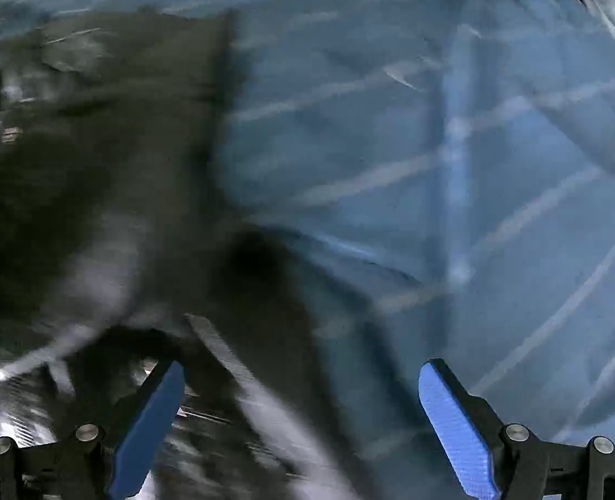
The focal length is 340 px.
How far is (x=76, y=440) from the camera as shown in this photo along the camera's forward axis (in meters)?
0.059

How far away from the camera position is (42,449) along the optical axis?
55 mm

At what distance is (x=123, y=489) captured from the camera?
0.054 m

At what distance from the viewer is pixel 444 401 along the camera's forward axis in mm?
88

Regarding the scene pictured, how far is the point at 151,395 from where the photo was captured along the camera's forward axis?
8.3 cm

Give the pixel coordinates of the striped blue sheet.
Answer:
(494, 200)

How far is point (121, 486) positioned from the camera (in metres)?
0.054

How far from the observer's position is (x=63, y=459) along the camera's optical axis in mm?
52

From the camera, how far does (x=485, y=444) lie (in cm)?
6.3

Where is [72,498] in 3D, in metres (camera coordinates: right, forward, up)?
(-0.049, 0.042, -0.050)
